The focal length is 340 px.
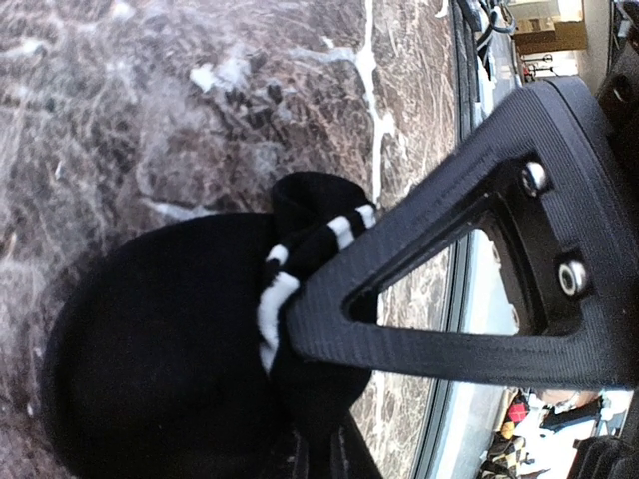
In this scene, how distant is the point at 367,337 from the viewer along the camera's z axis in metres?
0.068

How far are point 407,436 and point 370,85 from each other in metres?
0.185

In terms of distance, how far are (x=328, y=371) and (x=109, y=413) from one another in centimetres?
5.0

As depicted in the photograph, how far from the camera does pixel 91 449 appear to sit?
0.049m

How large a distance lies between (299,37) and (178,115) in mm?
51

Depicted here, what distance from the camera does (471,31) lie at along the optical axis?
0.914 ft

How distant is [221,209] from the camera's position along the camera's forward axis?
0.249 ft

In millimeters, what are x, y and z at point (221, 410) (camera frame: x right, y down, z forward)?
(-21, 39, 70)

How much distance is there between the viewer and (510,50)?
1.778 feet

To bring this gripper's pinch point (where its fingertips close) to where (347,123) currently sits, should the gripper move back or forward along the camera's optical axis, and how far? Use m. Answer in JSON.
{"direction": "forward", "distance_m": 0.020}

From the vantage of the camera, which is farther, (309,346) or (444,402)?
(444,402)

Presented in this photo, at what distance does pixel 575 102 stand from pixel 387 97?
0.302ft

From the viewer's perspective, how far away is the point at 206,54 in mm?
69

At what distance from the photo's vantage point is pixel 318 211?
8.2 centimetres

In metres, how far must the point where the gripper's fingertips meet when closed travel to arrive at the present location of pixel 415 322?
0.089

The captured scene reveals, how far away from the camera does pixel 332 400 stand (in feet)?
0.258

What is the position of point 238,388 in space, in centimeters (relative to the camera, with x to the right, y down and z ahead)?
(-1.7, 3.4, 7.3)

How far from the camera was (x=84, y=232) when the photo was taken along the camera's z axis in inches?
2.07

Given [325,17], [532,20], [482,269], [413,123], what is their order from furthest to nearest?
[532,20]
[482,269]
[413,123]
[325,17]

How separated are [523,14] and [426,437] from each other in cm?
444.3

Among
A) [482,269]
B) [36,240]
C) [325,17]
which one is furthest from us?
[482,269]

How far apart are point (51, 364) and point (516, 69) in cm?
81.0

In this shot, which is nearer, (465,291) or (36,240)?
(36,240)

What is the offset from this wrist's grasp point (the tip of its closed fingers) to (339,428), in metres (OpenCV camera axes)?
(0.005, -0.005, -0.013)

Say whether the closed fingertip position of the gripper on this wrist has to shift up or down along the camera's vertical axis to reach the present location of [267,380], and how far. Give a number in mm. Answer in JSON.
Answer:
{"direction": "up", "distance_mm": 20}

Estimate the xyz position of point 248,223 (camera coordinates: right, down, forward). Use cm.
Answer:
(-1.4, -0.4, 7.7)
